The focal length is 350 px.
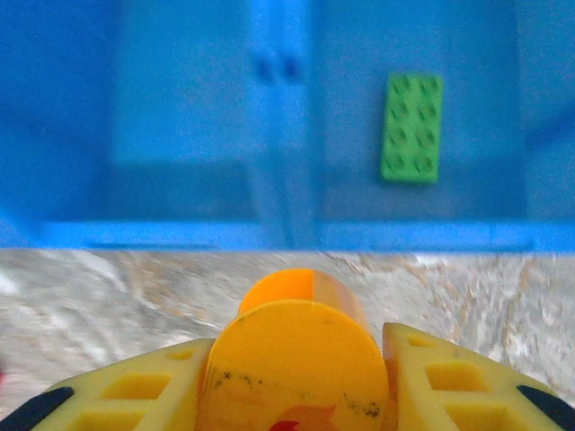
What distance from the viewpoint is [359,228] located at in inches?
6.74

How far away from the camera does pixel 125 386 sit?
6.5cm

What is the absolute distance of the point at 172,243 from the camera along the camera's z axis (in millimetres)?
187

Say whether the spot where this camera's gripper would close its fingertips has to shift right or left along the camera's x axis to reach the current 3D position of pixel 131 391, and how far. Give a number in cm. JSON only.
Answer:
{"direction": "left", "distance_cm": 3.0}

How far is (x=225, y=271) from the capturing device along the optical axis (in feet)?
0.774

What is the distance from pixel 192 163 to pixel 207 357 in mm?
186

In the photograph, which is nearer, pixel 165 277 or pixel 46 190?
pixel 46 190

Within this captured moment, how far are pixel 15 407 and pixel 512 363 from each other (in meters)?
0.331

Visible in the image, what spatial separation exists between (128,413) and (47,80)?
0.686 ft

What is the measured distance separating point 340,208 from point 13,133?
0.184 metres

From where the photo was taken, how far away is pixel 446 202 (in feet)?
0.722

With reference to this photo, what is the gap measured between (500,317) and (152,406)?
0.714ft

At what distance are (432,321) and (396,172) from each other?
0.095 meters

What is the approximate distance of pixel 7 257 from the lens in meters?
0.258

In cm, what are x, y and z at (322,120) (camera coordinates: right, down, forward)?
(2.2, -6.4, 23.5)

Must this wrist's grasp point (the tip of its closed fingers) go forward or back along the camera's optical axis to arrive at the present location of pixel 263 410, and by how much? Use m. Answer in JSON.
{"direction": "back", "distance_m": 0.025}

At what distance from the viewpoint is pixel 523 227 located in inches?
6.40

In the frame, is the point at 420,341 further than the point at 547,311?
No

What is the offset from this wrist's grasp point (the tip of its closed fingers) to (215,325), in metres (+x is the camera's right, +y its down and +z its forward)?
(-0.050, 0.037, 0.139)

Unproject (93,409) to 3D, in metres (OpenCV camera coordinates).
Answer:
(-0.032, 0.032, 0.057)

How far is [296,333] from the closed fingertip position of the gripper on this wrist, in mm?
28

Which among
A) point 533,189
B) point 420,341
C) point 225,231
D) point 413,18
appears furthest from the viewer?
point 413,18

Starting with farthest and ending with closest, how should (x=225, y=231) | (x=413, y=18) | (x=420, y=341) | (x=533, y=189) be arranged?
(x=413, y=18) → (x=533, y=189) → (x=225, y=231) → (x=420, y=341)

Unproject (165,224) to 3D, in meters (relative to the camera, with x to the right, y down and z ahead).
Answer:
(-0.065, 0.004, 0.186)

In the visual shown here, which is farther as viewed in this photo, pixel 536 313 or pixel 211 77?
pixel 211 77

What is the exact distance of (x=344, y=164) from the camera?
230 mm

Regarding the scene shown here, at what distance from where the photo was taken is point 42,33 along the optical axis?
19.4 centimetres
